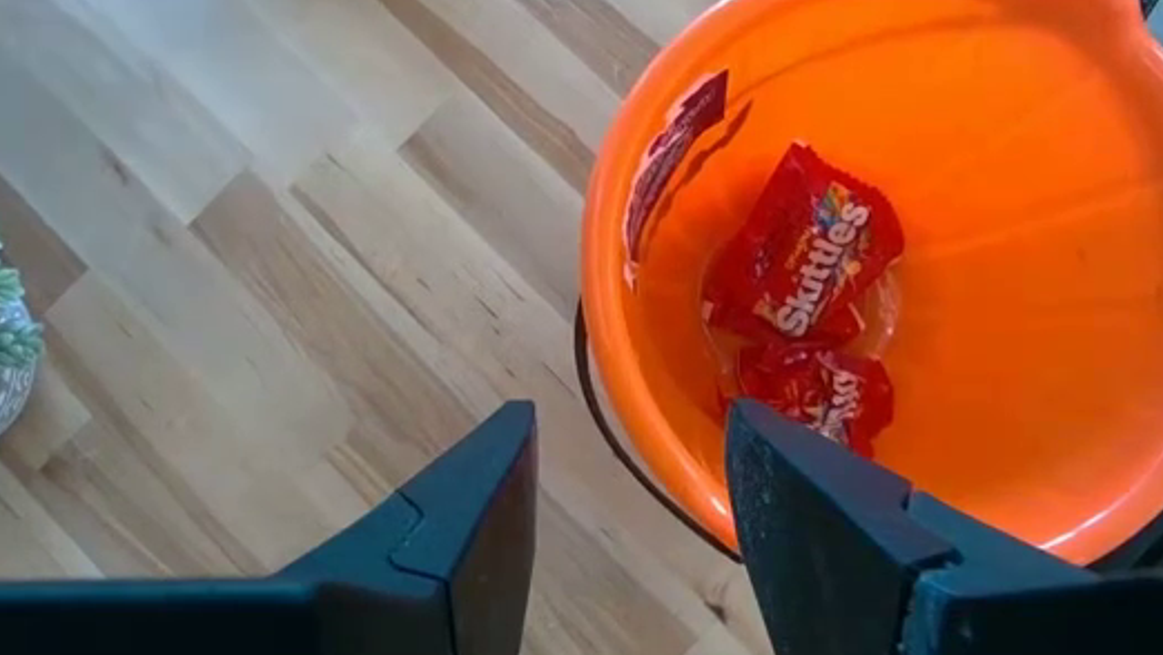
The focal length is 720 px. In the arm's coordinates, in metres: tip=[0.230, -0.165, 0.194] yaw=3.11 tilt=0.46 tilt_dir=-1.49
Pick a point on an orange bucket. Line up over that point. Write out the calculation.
Orange bucket: pixel (1095, 194)
Going straight down, the gripper lands at: (633, 407)
Error right in the picture ≈ 0.135 m
Error up in the picture ≈ 0.060 m
Picture right, in the arm's axes = (cos(yaw), sin(yaw)) = (cos(3.11), sin(3.11)) = (-1.000, 0.032)
Picture up, in the arm's axes = (-sin(yaw), cos(yaw)) = (-0.032, -1.000)
Move = error right × picture right + error up × picture up = 0.135 × (-1.000, 0.032) + 0.060 × (-0.032, -1.000) = (-0.137, -0.056) m
New position = tip + move = (0.230, -0.165) + (-0.137, -0.056) = (0.093, -0.221) m
Distance to move = √((-0.137)² + (-0.056)²) = 0.148 m
Already lined up (within 0.02 m)? 0.148 ≥ 0.02, so no
